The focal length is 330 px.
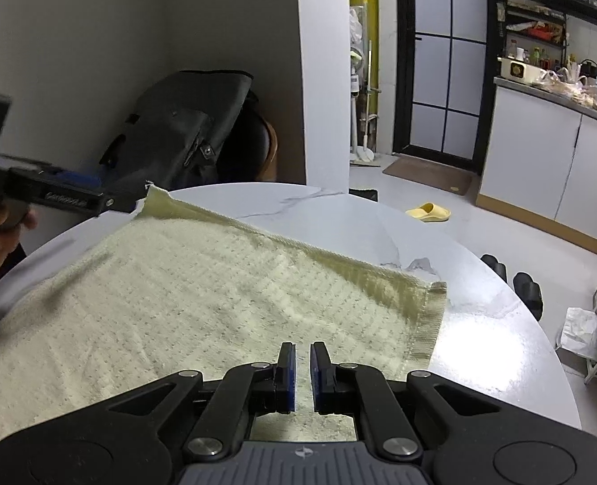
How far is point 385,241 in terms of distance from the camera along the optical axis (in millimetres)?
298

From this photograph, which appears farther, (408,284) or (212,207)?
(212,207)

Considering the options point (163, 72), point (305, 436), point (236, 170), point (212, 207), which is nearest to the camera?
point (305, 436)

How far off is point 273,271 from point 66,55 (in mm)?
834

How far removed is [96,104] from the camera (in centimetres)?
71.8

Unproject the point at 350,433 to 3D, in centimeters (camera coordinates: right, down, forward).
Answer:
(2.7, 9.9, 15.1)

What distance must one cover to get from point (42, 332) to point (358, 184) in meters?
1.980

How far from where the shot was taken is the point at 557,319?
1022 millimetres

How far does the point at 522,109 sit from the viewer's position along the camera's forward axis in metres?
1.303

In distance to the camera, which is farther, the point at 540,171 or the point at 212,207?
the point at 540,171

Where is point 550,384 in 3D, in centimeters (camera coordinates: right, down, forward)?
(16.8, 9.0, 15.7)

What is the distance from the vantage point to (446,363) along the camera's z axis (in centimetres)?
18.5

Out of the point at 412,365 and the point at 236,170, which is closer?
the point at 412,365

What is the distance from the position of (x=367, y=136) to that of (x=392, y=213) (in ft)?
7.262

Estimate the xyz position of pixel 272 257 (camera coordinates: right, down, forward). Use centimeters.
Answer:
(-2.2, 1.2, 27.9)

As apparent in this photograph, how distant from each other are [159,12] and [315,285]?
38.51 inches

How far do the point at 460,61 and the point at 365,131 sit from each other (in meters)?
0.887

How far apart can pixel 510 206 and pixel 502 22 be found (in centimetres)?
117.6

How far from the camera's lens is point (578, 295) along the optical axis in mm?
1110

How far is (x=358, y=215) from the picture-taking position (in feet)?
1.107

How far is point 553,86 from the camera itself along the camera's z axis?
1176 mm

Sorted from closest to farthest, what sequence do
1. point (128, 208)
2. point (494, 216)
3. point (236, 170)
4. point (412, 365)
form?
point (412, 365) → point (128, 208) → point (236, 170) → point (494, 216)

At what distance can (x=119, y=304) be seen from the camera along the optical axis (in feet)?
0.785
